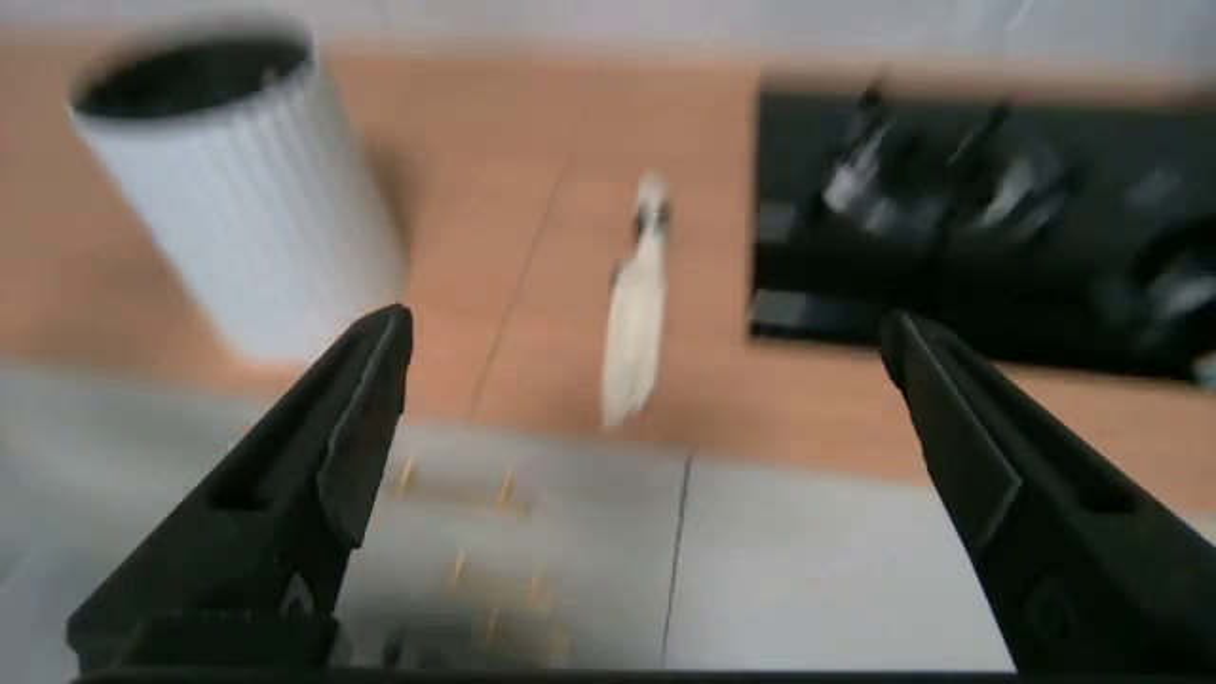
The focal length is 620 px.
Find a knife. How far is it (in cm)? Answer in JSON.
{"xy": [637, 312], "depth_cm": 48.8}
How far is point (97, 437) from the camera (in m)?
0.625
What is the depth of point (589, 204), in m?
0.589
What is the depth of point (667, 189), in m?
0.597
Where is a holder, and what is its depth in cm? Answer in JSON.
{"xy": [240, 181], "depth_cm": 34.7}
